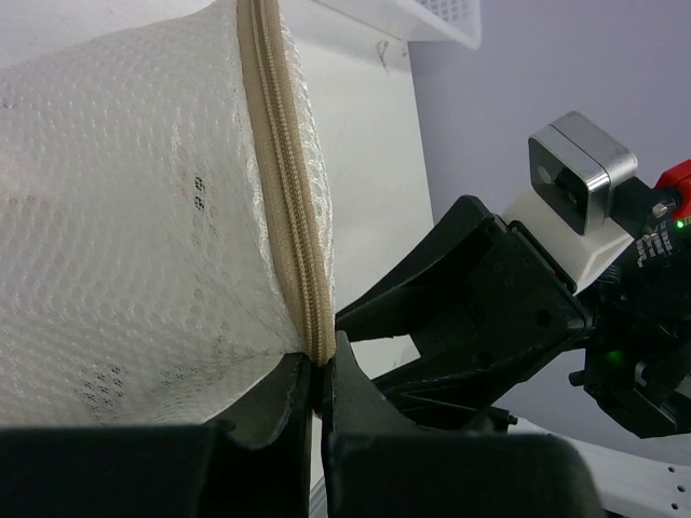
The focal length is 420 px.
(1) Depth to pixel (500, 287), please.
Solution: about 21.2 cm
(2) Depth to pixel (96, 25), please.
Solution: about 25.8 cm
(3) Depth to pixel (435, 345), please.
Solution: about 24.6 cm
(4) Depth to pixel (232, 414), please.
Solution: about 7.5 cm
(5) Depth to pixel (594, 137), please.
Solution: about 17.3 cm
(6) Depth to pixel (645, 248), please.
Solution: about 21.8 cm
